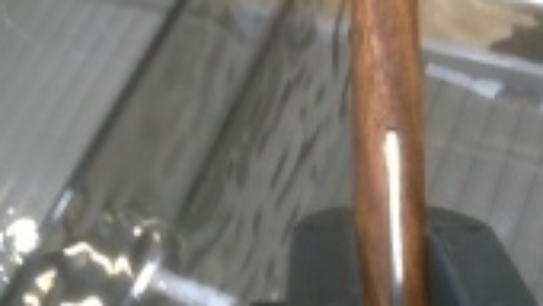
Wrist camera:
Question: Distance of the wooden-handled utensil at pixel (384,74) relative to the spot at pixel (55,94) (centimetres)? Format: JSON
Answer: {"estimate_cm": 22}

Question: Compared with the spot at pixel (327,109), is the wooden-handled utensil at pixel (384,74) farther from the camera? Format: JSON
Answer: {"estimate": false}

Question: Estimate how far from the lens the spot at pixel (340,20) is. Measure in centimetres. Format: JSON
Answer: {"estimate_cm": 22}

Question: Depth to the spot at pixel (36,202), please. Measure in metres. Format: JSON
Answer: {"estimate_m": 0.26}

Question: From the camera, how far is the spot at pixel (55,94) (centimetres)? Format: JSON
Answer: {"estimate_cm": 29}

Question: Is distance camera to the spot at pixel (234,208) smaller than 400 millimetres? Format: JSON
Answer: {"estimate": true}

